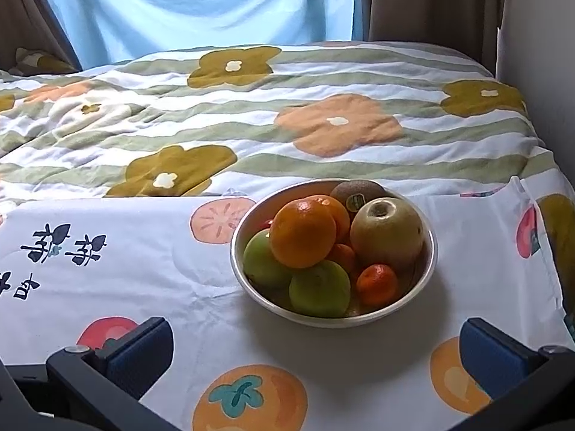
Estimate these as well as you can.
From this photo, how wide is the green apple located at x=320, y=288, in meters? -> 0.053 meters
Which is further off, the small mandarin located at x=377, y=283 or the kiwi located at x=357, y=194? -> The kiwi
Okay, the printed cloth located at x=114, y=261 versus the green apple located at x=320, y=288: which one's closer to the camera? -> The green apple
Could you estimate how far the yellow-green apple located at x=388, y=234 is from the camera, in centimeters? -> 40.3 centimeters
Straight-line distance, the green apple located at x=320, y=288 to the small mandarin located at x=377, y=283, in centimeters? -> 5.2 centimeters
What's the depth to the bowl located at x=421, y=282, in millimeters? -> 384 millimeters
